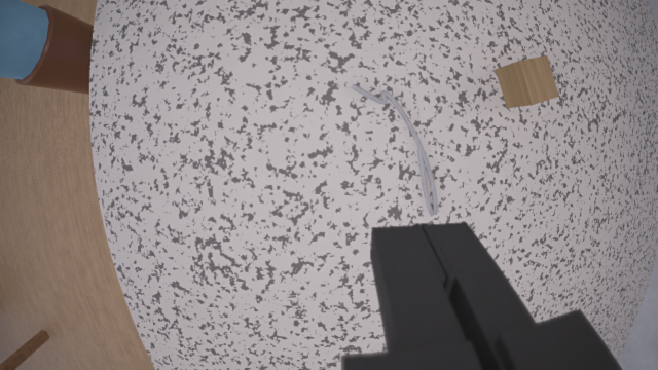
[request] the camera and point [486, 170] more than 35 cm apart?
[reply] No
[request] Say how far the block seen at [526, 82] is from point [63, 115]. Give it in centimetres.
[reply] 158.2 cm
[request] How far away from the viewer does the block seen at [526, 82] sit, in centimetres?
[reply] 16.6 cm
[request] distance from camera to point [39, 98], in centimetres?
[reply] 86.7 cm
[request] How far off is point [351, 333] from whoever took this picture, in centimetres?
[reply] 22.8 cm
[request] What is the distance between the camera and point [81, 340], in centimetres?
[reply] 108.2 cm
